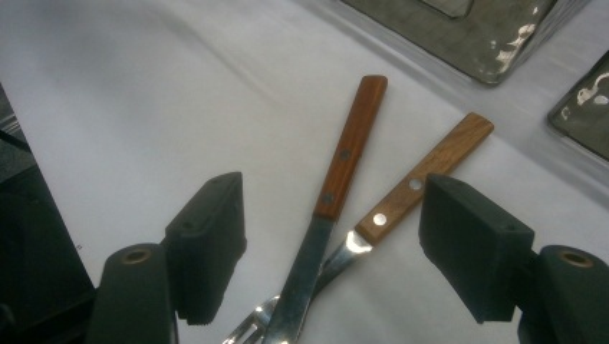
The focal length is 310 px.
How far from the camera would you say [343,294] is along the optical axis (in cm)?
14.7

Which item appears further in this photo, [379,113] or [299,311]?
[379,113]

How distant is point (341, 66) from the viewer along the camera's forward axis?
0.700ft

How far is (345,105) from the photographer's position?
0.651 ft

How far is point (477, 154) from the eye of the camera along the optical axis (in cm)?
17.5

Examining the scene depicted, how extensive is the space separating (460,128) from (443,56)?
0.06 m

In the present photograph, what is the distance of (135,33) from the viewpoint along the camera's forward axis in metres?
0.25

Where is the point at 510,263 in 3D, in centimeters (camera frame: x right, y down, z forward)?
(4.4, 2.0, 6.6)

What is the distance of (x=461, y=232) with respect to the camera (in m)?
0.08

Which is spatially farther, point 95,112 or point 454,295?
point 95,112

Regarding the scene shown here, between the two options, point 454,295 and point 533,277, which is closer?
point 533,277

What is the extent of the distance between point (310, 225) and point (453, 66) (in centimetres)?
14.0

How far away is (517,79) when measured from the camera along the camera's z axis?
196 mm

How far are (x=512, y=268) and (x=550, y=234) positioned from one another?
0.12m

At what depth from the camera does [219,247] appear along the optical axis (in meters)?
0.07

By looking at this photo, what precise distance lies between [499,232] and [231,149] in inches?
6.02

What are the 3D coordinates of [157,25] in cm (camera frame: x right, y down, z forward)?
(-11.8, -11.9, 25.0)

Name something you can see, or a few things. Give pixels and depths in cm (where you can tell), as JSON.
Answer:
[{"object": "knife", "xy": [351, 146], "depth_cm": 17.0}, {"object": "fork", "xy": [430, 168]}]
